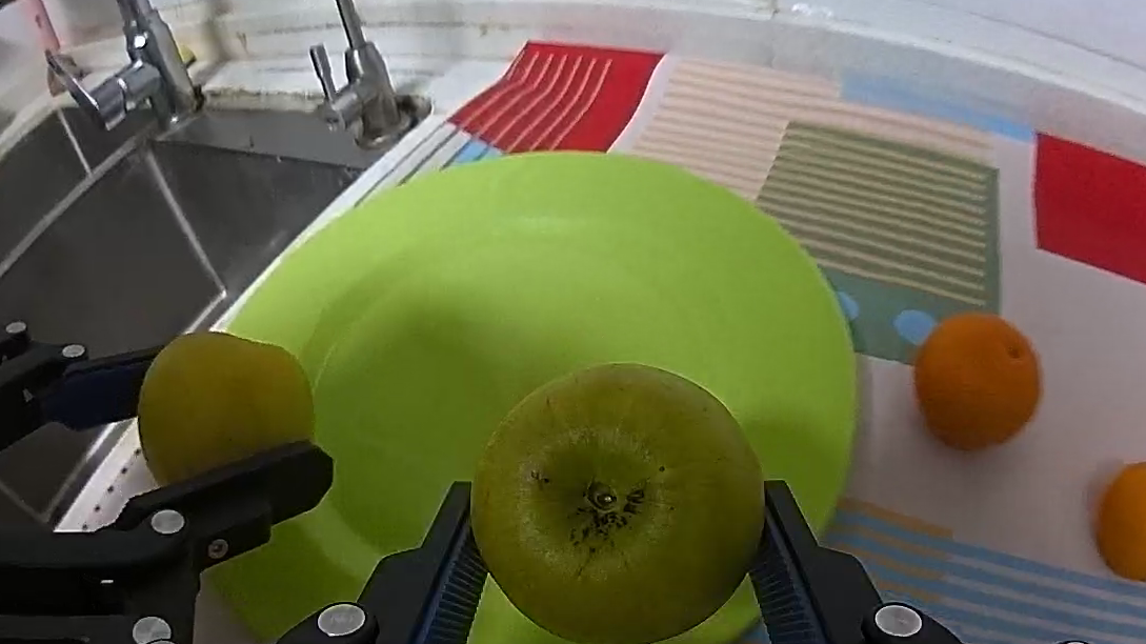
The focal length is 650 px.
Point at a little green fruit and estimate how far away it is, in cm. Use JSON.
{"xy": [617, 506], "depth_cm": 9.3}
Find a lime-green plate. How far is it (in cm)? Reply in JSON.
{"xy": [477, 283], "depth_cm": 23.8}
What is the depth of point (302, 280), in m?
0.235
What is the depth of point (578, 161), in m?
0.266
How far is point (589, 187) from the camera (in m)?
0.258
